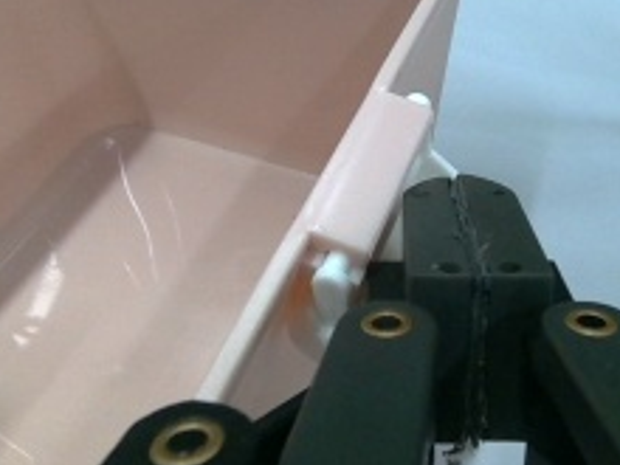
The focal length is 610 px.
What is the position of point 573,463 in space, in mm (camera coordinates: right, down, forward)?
(31, 27, 67)

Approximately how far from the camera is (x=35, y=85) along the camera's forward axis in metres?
0.25

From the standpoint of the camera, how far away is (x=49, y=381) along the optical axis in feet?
0.70

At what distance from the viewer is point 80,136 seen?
10.78 inches

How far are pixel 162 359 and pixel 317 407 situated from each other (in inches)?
6.41

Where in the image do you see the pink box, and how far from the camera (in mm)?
(167, 167), 272 mm

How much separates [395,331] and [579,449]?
25mm

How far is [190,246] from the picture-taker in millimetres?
245

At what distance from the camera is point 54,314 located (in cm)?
22.9

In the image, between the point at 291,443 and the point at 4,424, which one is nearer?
the point at 291,443

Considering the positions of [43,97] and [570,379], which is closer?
[570,379]

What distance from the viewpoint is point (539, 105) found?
293 mm

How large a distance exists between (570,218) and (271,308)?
0.20 metres

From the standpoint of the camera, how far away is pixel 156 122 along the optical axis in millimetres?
279

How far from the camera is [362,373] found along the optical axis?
6.7cm

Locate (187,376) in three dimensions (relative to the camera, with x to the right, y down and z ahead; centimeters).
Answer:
(-3.9, 4.8, 21.1)

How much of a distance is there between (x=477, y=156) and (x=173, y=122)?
134mm

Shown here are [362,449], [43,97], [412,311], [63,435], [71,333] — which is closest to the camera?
[362,449]
